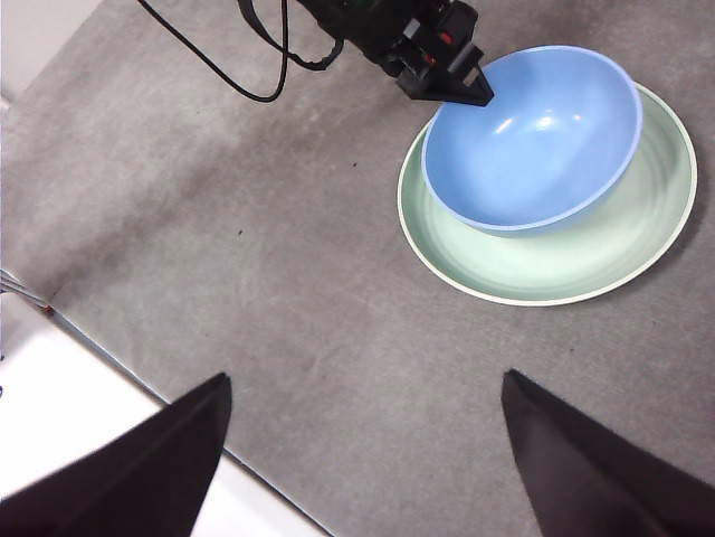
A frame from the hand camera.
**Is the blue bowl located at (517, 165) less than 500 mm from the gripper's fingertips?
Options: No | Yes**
Yes

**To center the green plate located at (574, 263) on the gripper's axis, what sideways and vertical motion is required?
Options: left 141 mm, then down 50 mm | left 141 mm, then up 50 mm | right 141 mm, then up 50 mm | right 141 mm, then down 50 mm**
right 141 mm, then down 50 mm

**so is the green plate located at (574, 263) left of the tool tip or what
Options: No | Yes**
No

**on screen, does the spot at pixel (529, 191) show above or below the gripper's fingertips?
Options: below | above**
above

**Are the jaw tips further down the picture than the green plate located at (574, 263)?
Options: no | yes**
yes

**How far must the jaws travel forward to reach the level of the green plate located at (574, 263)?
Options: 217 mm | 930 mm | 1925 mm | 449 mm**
217 mm

